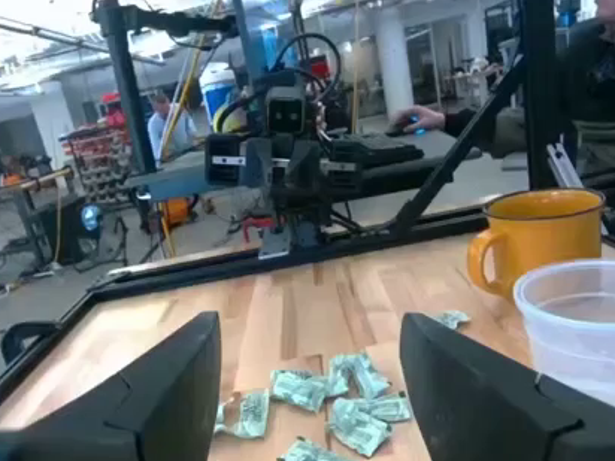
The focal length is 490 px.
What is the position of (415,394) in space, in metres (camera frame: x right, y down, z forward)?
(0.021, 0.033, 0.097)

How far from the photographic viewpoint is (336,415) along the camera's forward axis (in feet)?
1.057

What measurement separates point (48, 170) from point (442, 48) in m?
3.041

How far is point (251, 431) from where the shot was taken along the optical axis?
0.325 metres

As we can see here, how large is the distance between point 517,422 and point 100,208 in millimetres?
3750

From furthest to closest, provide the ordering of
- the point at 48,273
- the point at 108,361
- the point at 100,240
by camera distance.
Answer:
the point at 100,240 > the point at 48,273 > the point at 108,361

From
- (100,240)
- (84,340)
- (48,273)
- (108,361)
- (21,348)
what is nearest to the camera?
(108,361)

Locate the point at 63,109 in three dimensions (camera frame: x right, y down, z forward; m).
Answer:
(-1.905, -0.943, 3.645)

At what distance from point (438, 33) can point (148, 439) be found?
3708 millimetres

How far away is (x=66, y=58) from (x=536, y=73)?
3.891 m

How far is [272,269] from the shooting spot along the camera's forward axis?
23.09 inches

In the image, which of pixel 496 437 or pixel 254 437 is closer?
pixel 496 437

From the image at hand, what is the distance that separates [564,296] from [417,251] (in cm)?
20.6

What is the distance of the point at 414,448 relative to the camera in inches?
11.32

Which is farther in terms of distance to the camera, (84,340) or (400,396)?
(84,340)

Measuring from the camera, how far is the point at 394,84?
11.228ft

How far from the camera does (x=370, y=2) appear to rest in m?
3.287

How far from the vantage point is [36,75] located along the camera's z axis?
3636 millimetres

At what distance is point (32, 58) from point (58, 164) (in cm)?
82.6

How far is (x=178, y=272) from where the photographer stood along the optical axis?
61.3cm

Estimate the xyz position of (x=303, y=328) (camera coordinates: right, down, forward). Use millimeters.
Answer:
(-4, 89, 436)

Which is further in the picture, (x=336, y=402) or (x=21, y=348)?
(x=21, y=348)

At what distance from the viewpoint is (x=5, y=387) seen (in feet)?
1.436
